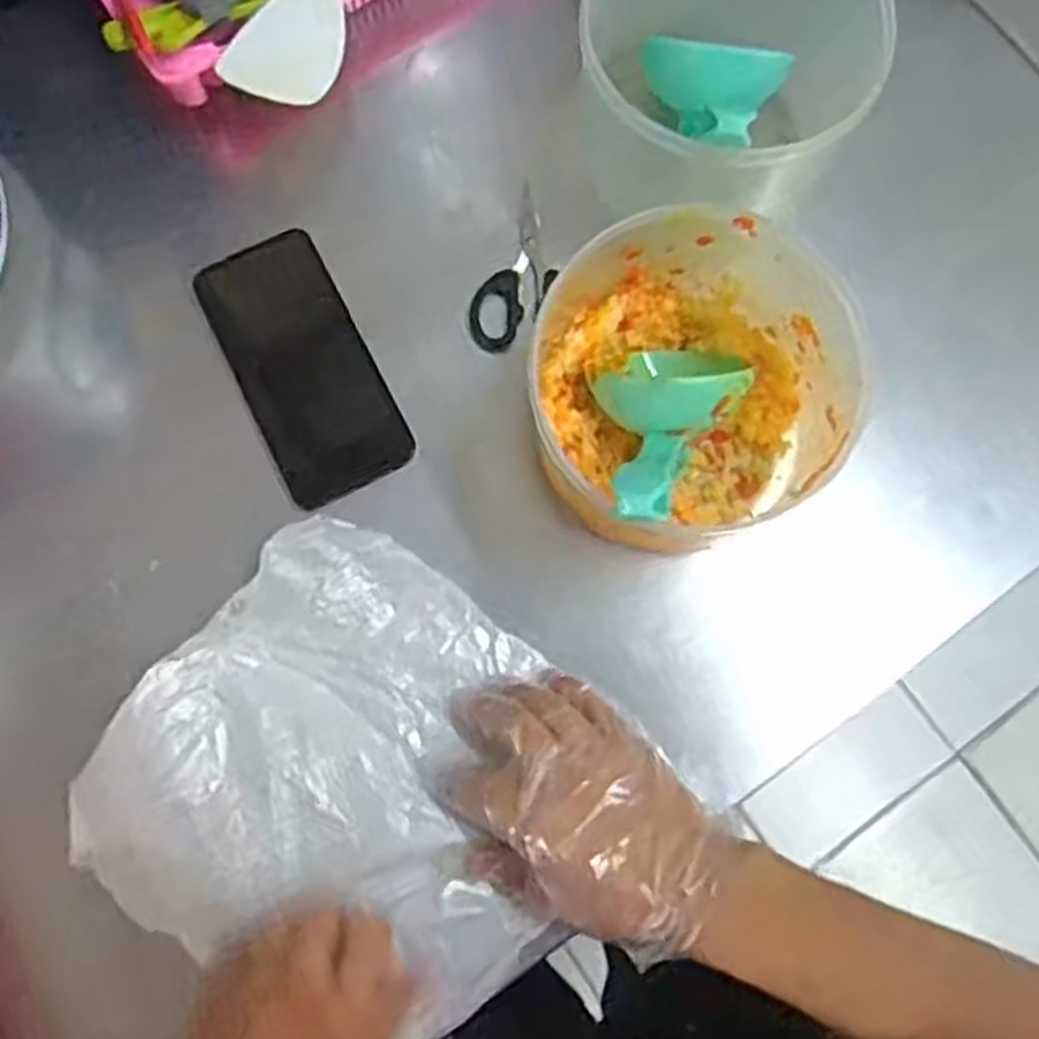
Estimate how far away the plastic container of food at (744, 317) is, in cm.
52.4
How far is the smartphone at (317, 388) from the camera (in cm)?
58.3
